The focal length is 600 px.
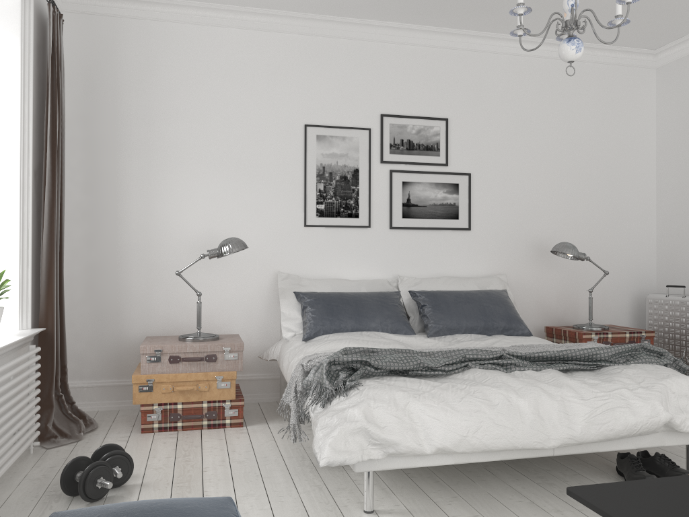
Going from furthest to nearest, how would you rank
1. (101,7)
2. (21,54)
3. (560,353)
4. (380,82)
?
(380,82), (101,7), (21,54), (560,353)

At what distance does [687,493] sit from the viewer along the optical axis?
197 cm

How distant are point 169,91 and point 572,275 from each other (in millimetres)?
3727

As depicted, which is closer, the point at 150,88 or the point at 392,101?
the point at 150,88

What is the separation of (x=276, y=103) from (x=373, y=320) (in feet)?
6.18

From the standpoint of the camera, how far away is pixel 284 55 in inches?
185

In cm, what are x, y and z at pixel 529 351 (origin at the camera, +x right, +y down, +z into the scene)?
(106, 53, 340)

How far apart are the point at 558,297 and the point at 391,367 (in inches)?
115

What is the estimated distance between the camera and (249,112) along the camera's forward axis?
15.2 ft

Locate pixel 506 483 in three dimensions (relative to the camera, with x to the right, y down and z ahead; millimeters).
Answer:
(796, 1099, 2921)

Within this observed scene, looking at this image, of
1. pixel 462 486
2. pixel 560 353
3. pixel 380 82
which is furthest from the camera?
pixel 380 82

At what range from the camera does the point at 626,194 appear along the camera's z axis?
17.9ft

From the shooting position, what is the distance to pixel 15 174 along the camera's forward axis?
3.48 meters

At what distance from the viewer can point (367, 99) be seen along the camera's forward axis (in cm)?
487

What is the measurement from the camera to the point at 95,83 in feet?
14.3

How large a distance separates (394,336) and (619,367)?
1.45m

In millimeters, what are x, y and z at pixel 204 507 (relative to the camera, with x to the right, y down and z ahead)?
(-386, 686, 1641)

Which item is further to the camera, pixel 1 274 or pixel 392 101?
pixel 392 101

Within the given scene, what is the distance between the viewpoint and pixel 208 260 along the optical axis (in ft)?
14.9

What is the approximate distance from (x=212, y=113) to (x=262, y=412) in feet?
7.46

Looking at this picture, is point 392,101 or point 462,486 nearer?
point 462,486

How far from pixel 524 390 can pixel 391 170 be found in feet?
8.52

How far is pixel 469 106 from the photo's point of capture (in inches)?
200
